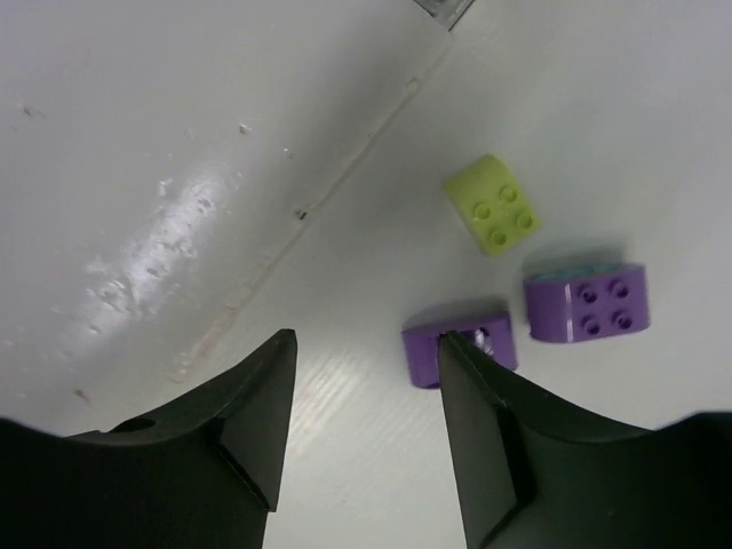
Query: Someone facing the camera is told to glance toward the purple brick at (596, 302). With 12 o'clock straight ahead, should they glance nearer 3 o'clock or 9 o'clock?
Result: 9 o'clock
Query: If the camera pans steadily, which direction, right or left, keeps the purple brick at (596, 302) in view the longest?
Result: right
